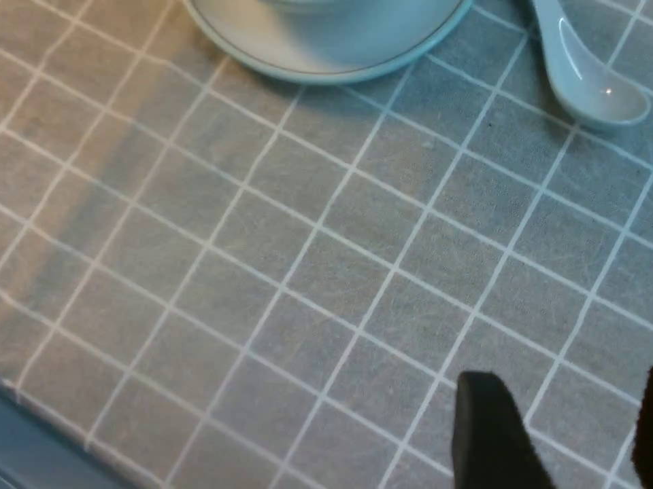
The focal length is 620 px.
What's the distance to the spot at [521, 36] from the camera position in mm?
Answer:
356
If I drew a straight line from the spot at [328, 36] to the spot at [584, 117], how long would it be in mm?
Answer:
147
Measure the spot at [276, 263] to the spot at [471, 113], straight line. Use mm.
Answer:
139
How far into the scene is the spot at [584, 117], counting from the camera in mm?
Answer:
330
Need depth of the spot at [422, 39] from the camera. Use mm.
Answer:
340
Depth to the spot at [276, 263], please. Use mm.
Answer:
340
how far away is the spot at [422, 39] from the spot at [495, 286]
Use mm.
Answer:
141
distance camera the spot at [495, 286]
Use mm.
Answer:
328
